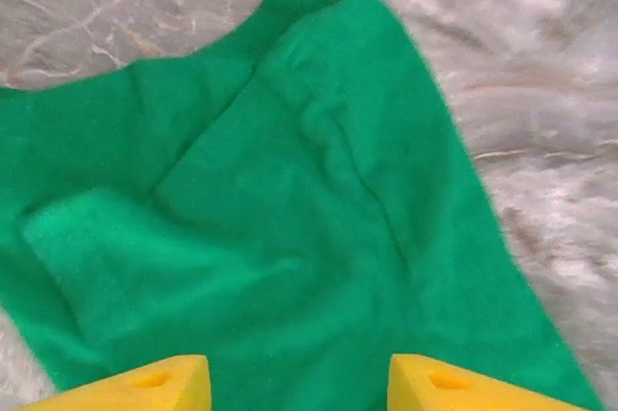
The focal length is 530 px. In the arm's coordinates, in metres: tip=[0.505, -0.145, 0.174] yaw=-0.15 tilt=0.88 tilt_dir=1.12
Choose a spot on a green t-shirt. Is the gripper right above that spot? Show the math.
Green t-shirt: at (298, 198)
Spot straight below the gripper: (186, 390)
Error right in the image ≈ 0.047 m
Error up in the image ≈ 0.088 m
Image right, in the arm's axes = (cos(yaw), sin(yaw)) = (cos(-0.15), sin(-0.15)) = (0.989, -0.149)
Image up, in the arm's axes = (-sin(yaw), cos(yaw)) = (0.149, 0.989)
Move = error right * image right + error up * image up = 0.047 * (0.989, -0.149) + 0.088 * (0.149, 0.989) = (0.060, 0.080) m
Goal = tip + move = (0.505, -0.145) + (0.060, 0.080) = (0.565, -0.065) m
Distance to move = sqrt(0.060^2 + 0.080^2) = 0.100 m
Lined up (within 0.02 m)? 0.100 >= 0.02, so no
